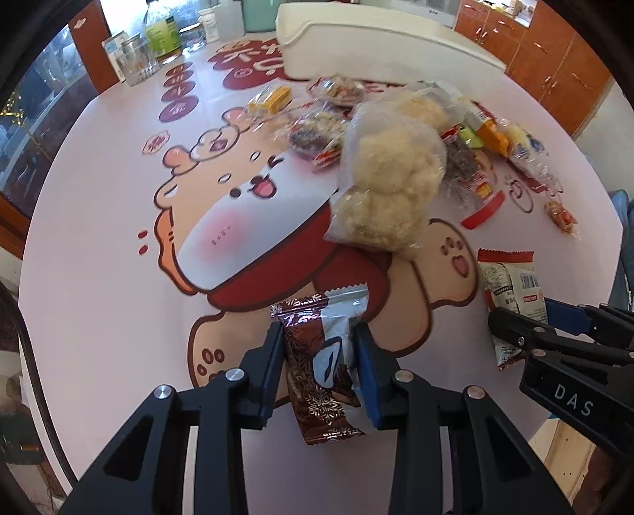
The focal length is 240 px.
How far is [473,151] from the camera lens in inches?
7.85

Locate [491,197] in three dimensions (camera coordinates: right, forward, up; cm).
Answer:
(15.5, 16.6, 6.2)

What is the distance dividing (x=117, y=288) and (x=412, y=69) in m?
0.387

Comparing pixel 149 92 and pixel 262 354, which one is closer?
pixel 262 354

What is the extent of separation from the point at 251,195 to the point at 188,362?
0.401 feet

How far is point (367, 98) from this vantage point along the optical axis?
0.730 feet

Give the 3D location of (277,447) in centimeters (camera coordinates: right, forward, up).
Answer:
(-2.1, 11.0, -10.2)

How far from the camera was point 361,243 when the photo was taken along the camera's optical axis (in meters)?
0.142

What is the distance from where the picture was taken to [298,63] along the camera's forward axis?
0.208 m

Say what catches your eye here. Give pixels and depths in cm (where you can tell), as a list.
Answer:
- white plastic bin [379, 44]
- green-labelled bottle [163, 33]
- round tablecloth [99, 277]
- brown-and-silver foil snack packet [321, 357]: 10.2 cm

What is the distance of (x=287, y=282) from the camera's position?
0.145 m

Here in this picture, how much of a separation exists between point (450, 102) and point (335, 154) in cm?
14.6

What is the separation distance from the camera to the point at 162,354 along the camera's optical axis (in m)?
0.127

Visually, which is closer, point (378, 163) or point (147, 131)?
point (378, 163)

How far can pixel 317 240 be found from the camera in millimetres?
156

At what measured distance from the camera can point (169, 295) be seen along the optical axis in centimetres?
14.1

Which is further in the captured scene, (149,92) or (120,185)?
(149,92)
